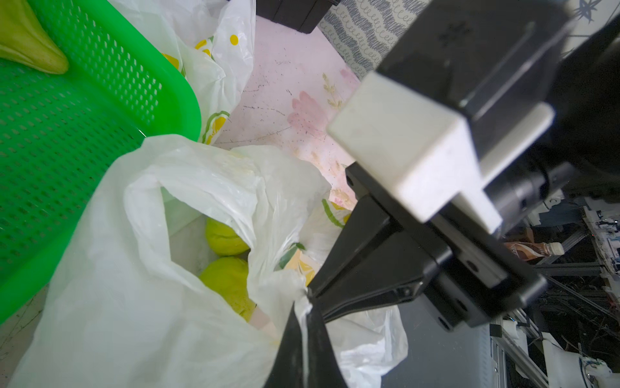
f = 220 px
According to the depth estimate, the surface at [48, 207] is 8.4 inches from the camera.
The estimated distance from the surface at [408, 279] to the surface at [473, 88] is 3.2 inches.
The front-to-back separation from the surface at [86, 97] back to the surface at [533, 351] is 18.3 inches.
